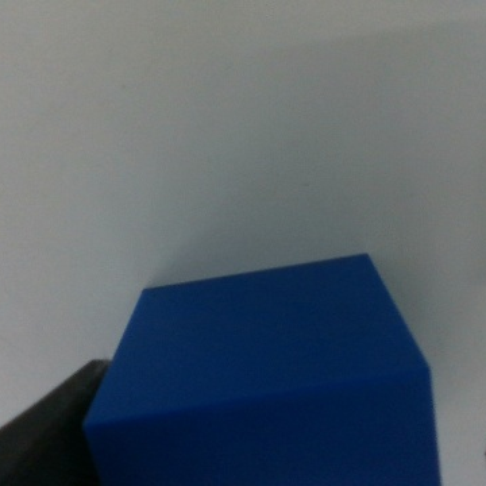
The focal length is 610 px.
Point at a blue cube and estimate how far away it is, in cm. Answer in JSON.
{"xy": [266, 389], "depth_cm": 9.5}
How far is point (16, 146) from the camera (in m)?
0.14
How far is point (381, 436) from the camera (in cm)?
9.9
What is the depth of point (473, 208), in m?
0.15
